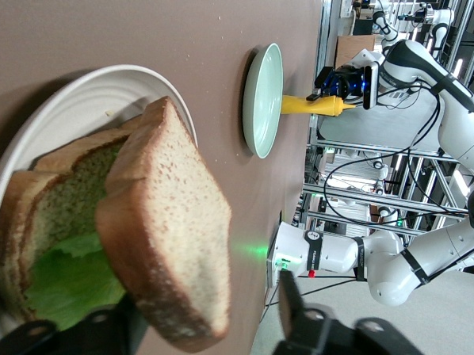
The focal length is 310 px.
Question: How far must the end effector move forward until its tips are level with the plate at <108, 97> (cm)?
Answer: ~4.9 cm

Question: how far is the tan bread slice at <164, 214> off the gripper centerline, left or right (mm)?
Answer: 22 mm to the left

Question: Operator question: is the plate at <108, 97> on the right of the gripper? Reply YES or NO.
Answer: NO

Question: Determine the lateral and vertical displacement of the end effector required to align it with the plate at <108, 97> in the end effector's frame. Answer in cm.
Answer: 7.5 cm to the left, then 10.6 cm up

